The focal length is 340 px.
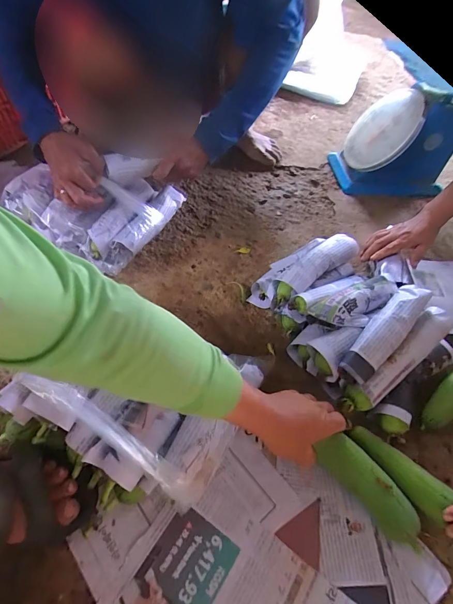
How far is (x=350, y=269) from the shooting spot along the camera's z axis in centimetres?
71.3

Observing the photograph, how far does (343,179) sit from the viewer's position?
3.010 feet

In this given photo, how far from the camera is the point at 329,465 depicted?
1.566 feet

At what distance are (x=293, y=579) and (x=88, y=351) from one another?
40.0 cm

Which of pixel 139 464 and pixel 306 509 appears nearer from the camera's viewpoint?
pixel 139 464

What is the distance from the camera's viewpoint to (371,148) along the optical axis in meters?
0.891

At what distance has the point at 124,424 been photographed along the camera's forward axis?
17.31 inches

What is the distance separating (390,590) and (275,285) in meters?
0.462

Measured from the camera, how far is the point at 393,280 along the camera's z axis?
0.655 m

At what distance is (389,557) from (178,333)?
0.420m

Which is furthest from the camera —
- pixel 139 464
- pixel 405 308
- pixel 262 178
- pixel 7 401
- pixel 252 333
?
pixel 262 178

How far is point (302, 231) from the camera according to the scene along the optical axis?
0.822 m

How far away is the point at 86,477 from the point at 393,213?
2.857ft

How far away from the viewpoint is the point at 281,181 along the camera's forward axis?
0.947 metres

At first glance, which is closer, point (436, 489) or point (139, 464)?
point (139, 464)

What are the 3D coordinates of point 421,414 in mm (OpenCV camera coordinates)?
(314, 181, 553)

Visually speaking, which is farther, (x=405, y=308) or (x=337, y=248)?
(x=337, y=248)

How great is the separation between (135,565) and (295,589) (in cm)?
20.4

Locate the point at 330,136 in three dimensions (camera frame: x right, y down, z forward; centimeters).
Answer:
(33.4, -53.0, 110.2)

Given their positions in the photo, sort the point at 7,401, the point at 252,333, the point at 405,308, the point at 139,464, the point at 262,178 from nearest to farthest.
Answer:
the point at 139,464 < the point at 7,401 < the point at 405,308 < the point at 252,333 < the point at 262,178

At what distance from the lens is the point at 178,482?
1.352ft

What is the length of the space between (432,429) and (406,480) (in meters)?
0.114

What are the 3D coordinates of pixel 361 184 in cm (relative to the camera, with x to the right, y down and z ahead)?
(35.4, -30.9, 90.3)
